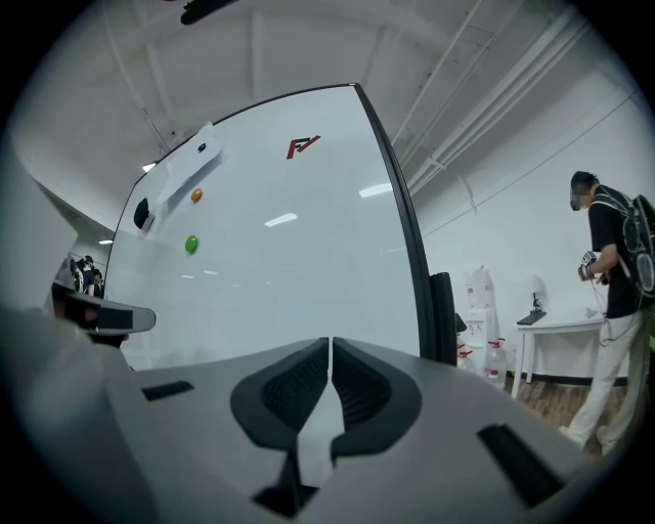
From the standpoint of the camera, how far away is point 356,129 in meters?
0.236

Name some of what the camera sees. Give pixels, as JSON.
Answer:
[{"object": "person", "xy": [613, 297]}, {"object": "white table", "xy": [559, 326]}]

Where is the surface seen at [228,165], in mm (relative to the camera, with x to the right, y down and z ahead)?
(-215, -204, 260)

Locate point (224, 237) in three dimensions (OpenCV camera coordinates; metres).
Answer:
(-0.164, -0.037, 0.210)

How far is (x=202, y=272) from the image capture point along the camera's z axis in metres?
0.201

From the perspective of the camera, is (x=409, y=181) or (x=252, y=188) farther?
(x=409, y=181)

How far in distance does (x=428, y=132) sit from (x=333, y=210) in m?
2.912

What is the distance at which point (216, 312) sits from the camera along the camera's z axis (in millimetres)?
182

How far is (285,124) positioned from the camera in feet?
0.892

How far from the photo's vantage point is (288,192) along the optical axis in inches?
8.38

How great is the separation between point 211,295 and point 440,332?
0.295 metres

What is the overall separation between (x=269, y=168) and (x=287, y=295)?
0.714 feet

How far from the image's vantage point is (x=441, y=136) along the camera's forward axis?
169.1 cm

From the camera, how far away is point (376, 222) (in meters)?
0.183

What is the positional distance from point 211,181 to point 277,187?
182 mm

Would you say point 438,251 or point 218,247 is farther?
point 438,251

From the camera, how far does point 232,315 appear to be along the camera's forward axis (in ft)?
0.582

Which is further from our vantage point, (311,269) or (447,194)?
(447,194)
